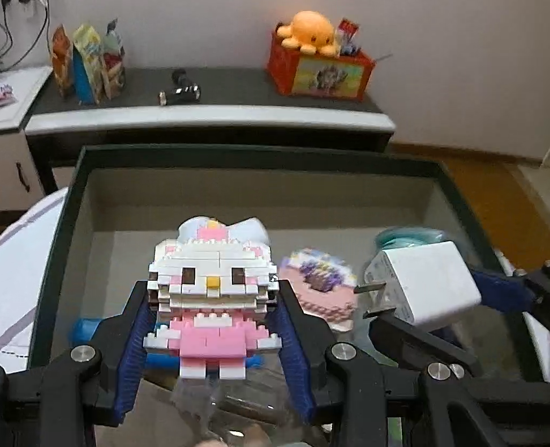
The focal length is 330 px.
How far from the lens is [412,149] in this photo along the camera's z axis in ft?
5.532

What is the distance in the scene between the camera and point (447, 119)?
62.73 inches

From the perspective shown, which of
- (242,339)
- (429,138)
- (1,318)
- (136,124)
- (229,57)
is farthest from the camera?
(429,138)

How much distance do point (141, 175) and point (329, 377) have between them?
0.175 meters

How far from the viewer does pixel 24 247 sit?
183 mm

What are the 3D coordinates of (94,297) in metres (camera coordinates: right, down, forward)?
(-0.106, 0.046, 0.173)

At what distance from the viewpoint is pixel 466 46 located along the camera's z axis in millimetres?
1253

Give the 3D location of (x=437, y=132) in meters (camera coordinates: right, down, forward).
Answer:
(0.935, -0.483, 1.651)

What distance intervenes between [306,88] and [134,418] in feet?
3.476

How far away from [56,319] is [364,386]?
13.7 cm

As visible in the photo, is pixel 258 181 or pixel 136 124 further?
pixel 136 124

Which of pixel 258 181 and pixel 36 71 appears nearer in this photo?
pixel 258 181

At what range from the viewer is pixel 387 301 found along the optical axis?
0.139 meters

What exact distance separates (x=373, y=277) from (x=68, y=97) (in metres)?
1.012

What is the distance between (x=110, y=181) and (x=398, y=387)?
0.199 metres

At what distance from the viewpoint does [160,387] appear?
5.96 inches

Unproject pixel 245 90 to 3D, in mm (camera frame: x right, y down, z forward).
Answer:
(-84, -425, 999)

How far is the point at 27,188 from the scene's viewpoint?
2.688 ft

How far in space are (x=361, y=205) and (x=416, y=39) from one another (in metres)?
1.323

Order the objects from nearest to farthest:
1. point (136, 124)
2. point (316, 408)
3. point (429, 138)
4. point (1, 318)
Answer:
point (316, 408) → point (1, 318) → point (136, 124) → point (429, 138)

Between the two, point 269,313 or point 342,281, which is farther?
point 342,281

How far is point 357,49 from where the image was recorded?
3.475 ft

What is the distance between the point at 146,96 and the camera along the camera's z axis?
2.859 ft
